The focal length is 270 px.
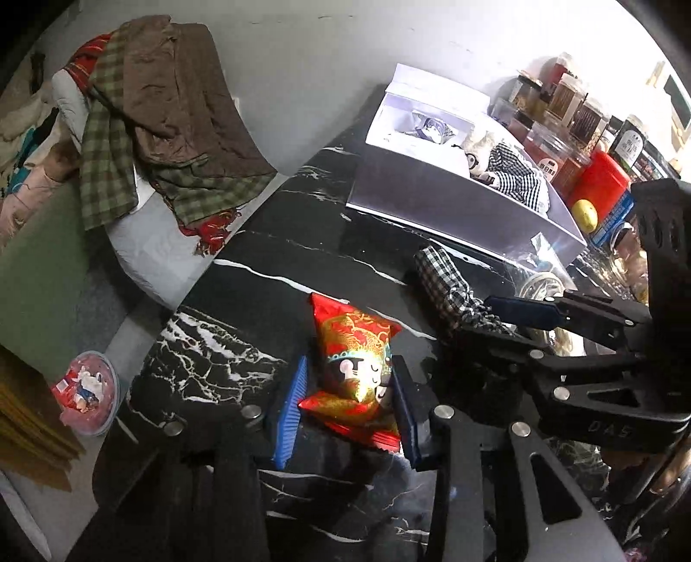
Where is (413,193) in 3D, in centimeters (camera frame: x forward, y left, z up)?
(18.5, -5.2, 7.4)

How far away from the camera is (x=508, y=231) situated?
0.186 meters

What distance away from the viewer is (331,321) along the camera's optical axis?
0.113 meters

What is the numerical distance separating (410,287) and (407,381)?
0.086m

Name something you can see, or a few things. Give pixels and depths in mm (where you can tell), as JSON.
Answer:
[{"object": "red tin", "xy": [600, 182]}, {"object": "black marble table", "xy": [277, 260], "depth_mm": 165}, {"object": "small bowl", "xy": [87, 398]}]

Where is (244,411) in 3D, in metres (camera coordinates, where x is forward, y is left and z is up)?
(0.076, 0.033, -0.039)

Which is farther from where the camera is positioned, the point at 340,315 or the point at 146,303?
the point at 146,303

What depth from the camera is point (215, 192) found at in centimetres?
56.6

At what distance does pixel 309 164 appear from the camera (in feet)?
0.784

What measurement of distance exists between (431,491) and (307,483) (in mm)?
63

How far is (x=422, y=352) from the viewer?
14.6 cm

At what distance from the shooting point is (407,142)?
206 millimetres

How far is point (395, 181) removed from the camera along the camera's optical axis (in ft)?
0.591

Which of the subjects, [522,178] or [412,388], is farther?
[522,178]

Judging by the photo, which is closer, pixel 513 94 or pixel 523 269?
pixel 523 269

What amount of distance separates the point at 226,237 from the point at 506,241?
52.6 centimetres

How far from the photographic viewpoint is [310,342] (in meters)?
0.139

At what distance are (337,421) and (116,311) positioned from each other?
101.8cm
